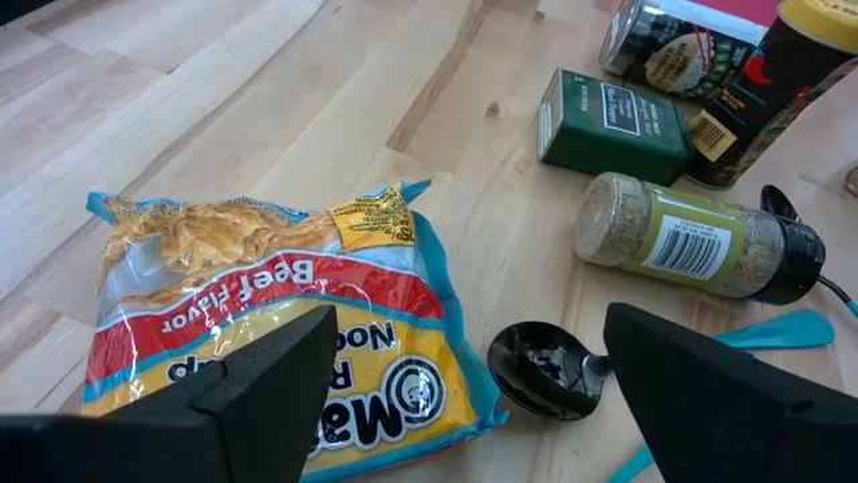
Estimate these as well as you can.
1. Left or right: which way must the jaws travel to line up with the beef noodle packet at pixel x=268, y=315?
Left
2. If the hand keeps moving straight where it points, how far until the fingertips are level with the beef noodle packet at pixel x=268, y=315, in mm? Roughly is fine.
About 24 millimeters
